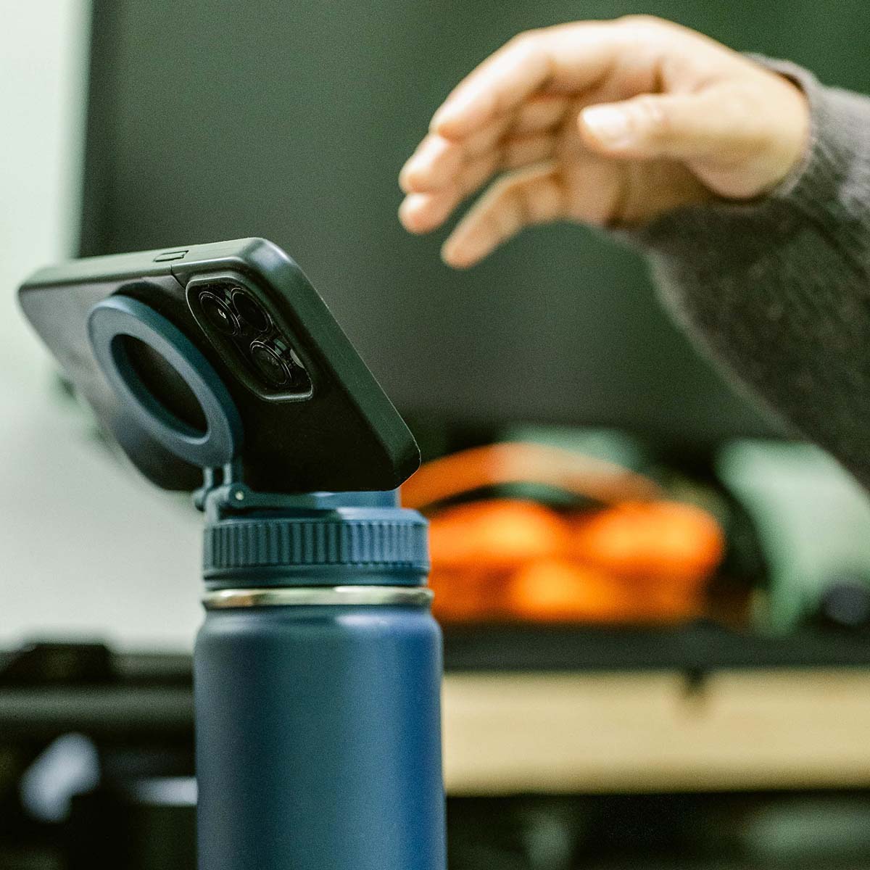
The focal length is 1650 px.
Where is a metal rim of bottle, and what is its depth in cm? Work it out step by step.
Position in the image: (317, 596)
Endpoints: (203, 597), (431, 594)
Apparent span = √((431 − 203)² + (597 − 594)²) = 228 px
True span ≈ 6.4 cm
Distance = focal length × true span ÷ apparent span = 1650 × 6.4 ÷ 228 = 46.3 cm
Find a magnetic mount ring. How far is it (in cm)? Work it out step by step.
Position in the image: (183, 362)
Endpoints: (100, 301), (230, 460)
Apparent span = √((230 − 100)² + (460 − 301)²) = 205 px
True span ≈ 5.9 cm
Distance = focal length × true span ÷ apparent span = 1650 × 5.9 ÷ 205 = 47.5 cm
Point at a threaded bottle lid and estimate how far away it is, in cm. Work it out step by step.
Position in the image: (319, 547)
Endpoints: (204, 551), (427, 544)
Apparent span = √((427 − 204)² + (551 − 544)²) = 223 px
True span ≈ 6.3 cm
Distance = focal length × true span ÷ apparent span = 1650 × 6.3 ÷ 223 = 46.6 cm
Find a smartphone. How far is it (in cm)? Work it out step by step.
Position in the image: (248, 357)
Endpoints: (35, 273), (418, 457)
Apparent span = √((418 − 35)² + (457 − 273)²) = 425 px
True span ≈ 11.7 cm
Distance = focal length × true span ÷ apparent span = 1650 × 11.7 ÷ 425 = 45.4 cm
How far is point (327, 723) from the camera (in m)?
0.451
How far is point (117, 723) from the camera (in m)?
0.662
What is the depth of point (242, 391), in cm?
46.6
